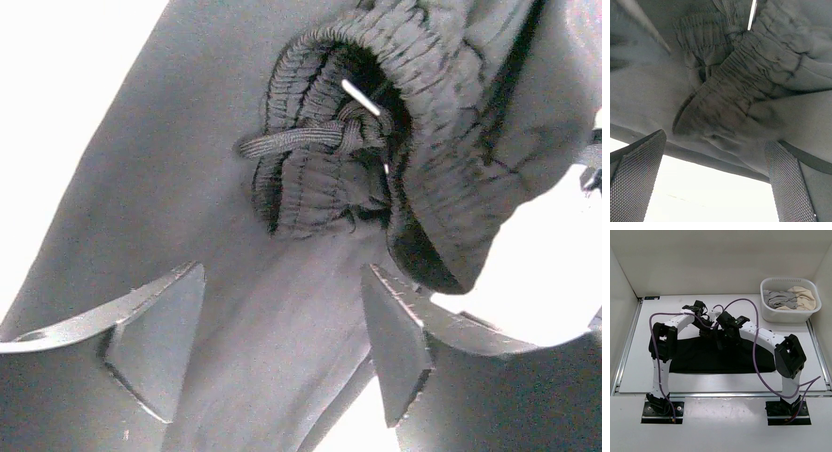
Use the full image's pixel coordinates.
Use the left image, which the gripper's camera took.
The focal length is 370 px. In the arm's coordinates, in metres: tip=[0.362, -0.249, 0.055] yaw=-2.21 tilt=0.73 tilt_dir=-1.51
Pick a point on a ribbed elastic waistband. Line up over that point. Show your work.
Ribbed elastic waistband: pixel (423, 85)
Going straight down, the gripper lands at: (238, 236)
Error right in the image: about 0.051 m
Error up in the image: about 0.069 m
Image right, in the arm's axes = (cos(yaw), sin(yaw)) = (cos(-2.21), sin(-2.21)) = (-0.597, -0.803)
Image up, in the arm's axes = (-sin(yaw), cos(yaw)) = (0.803, -0.597)
Move = error right * image right + error up * image up = 0.051 * (-0.597, -0.803) + 0.069 * (0.803, -0.597) = (0.025, -0.082) m
Goal = tip + move = (0.362, -0.249) + (0.025, -0.082) = (0.387, -0.331) m
Distance to move = sqrt(0.025^2 + (-0.082)^2) = 0.086 m
Lined up before the move (within 0.02 m)? 0.086 >= 0.02, so no
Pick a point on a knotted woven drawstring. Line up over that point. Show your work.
Knotted woven drawstring: pixel (301, 139)
Going straight down, the gripper lands at: (238, 236)
Error right in the image: about 0.026 m
Error up in the image: about 0.045 m
Image right, in the arm's axes = (cos(yaw), sin(yaw)) = (cos(-2.21), sin(-2.21)) = (-0.597, -0.803)
Image up, in the arm's axes = (-sin(yaw), cos(yaw)) = (0.803, -0.597)
Move = error right * image right + error up * image up = 0.026 * (-0.597, -0.803) + 0.045 * (0.803, -0.597) = (0.021, -0.048) m
Goal = tip + move = (0.362, -0.249) + (0.021, -0.048) = (0.383, -0.297) m
Distance to move = sqrt(0.021^2 + (-0.048)^2) = 0.052 m
Lined up before the move (within 0.02 m)? 0.052 >= 0.02, so no
